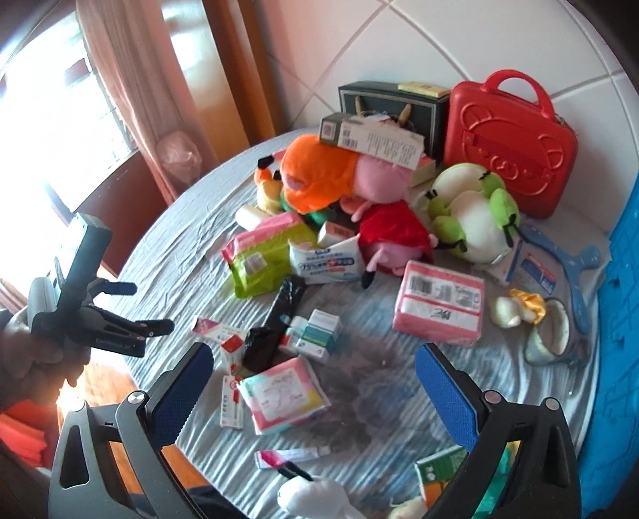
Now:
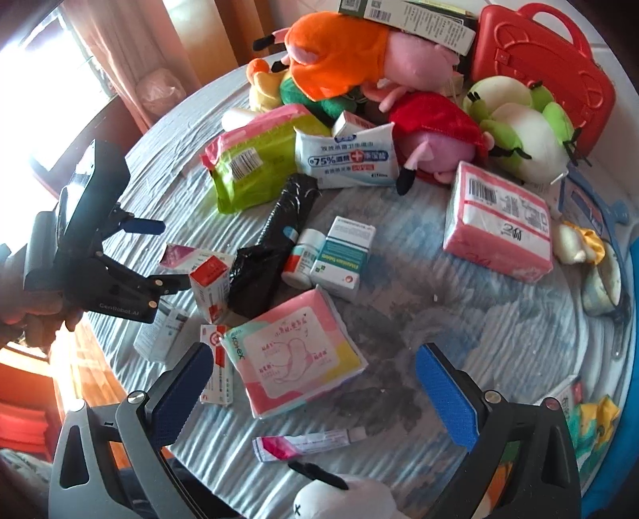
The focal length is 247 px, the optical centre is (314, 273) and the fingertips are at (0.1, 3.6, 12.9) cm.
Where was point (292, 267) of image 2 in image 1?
[285, 342]
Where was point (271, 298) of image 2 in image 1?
[271, 361]
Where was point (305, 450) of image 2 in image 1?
[289, 459]
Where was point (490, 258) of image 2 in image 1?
[427, 333]
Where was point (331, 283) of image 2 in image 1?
[308, 353]
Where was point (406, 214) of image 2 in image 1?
[368, 302]
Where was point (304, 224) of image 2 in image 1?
[295, 311]
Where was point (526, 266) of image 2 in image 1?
[456, 337]
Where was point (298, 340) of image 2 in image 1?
[286, 387]
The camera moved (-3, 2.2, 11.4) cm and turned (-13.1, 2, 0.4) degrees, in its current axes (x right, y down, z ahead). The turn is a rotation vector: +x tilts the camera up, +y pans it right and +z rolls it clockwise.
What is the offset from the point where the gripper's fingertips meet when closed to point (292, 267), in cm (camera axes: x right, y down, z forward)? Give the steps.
Same point in image 1: (285, 342)
Lens distortion: too large to triangulate
Depth ≈ 20.4 cm
Right of the camera = (x − centre x) × depth / focal length = (292 − 314) × 20.4 / 247 = -1.8 cm
Down from the camera = (y − centre y) × depth / focal length = (267 − 273) × 20.4 / 247 = -0.5 cm
Offset = (right, down, depth) − fingertips = (-1.8, -0.5, 20.4) − (0.1, 3.6, 12.9) = (-1.9, -4.1, 7.5) cm
If I closed now, would that point be between the fingertips? no
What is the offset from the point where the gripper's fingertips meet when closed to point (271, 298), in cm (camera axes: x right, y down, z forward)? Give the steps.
Same point in image 1: (271, 361)
Lens distortion: small
Corrected for the turn = (271, 361) rotated by (13.1, -2, -0.4) degrees = (265, 302)
Shift in x = 265 − 271 = -6 px, too small to triangulate
Depth ≈ 21.1 cm
Right of the camera = (x − centre x) × depth / focal length = (271 − 314) × 21.1 / 247 = -3.7 cm
Down from the camera = (y − centre y) × depth / focal length = (298 − 273) × 21.1 / 247 = 2.1 cm
Offset = (right, down, depth) − fingertips = (-3.7, 2.1, 21.1) − (0.1, 3.6, 12.9) = (-3.8, -1.5, 8.2) cm
If I closed now, would that point be between the fingertips? no
